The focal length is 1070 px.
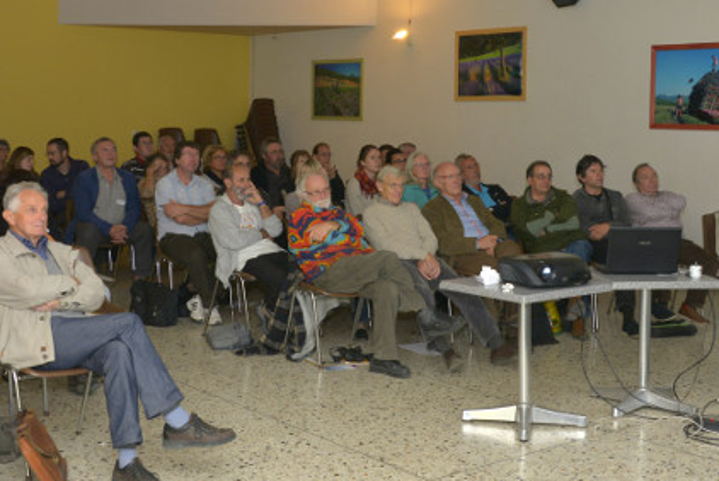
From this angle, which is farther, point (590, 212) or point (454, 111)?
point (454, 111)

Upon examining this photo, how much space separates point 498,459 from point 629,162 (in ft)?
19.2

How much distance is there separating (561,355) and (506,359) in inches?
18.4

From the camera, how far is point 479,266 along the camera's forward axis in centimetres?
698

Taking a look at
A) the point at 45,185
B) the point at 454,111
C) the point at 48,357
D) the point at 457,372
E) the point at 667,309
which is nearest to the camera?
the point at 48,357

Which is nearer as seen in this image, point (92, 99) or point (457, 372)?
point (457, 372)

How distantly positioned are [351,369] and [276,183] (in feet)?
13.5

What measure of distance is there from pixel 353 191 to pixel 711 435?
435cm

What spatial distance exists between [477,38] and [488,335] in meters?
5.63

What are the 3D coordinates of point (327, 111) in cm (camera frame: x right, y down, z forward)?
(-39, -161, 1322)

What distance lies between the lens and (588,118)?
10.2 metres

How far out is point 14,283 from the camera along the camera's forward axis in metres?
4.44

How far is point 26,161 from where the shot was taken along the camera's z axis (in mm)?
8882

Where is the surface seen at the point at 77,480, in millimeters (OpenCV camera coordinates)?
(-1127, 953, 4328)

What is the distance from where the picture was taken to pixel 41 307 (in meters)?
4.49

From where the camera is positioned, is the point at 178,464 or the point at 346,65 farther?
the point at 346,65

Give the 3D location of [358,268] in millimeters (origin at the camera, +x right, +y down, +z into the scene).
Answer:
(-5, 159, 6136)

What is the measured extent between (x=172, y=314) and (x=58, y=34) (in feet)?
19.9

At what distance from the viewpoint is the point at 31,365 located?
14.6 ft

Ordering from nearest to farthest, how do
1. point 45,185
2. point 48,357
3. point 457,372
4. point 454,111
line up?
1. point 48,357
2. point 457,372
3. point 45,185
4. point 454,111

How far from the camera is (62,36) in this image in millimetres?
12320

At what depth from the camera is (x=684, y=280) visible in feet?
16.8

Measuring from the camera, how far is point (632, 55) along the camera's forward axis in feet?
31.9
